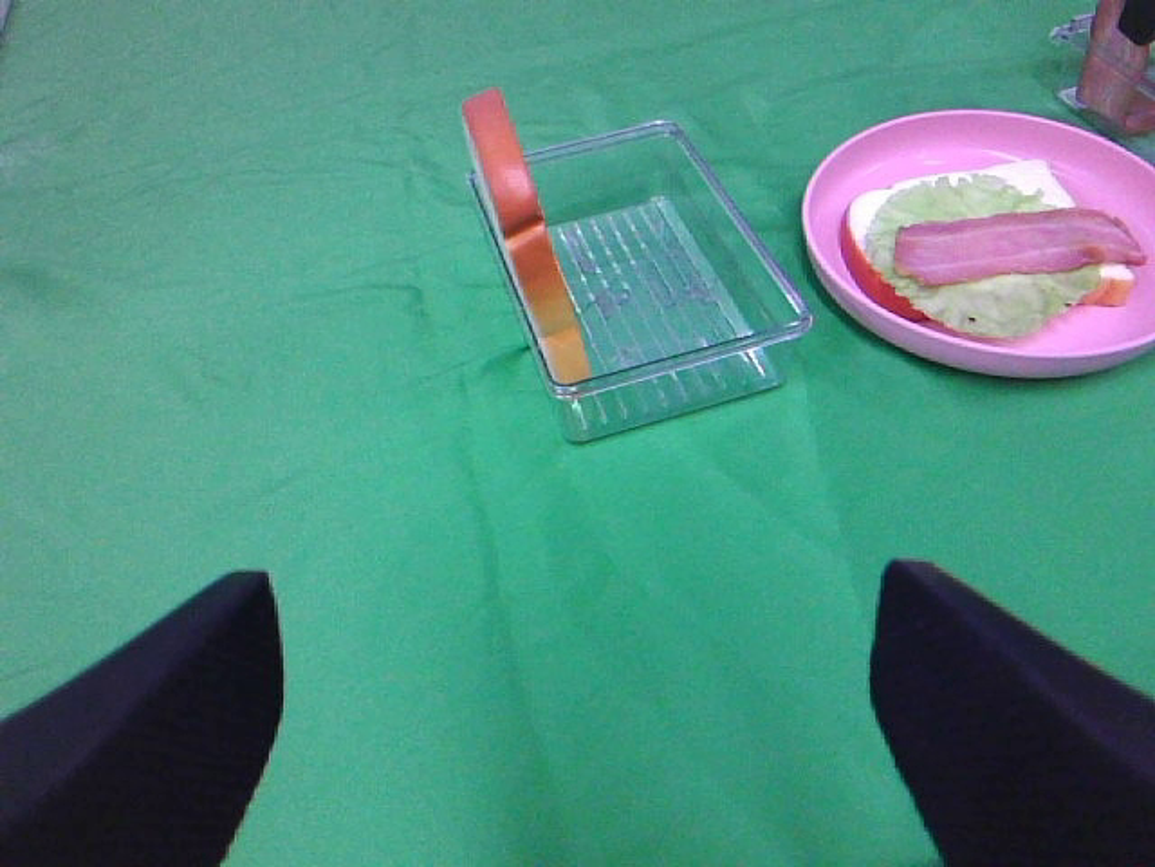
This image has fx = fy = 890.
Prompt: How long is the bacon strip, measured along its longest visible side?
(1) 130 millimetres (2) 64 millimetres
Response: (1) 130 millimetres

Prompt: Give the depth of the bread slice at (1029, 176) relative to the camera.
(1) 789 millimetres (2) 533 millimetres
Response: (2) 533 millimetres

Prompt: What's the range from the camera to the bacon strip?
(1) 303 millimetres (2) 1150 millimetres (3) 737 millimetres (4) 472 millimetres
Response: (4) 472 millimetres

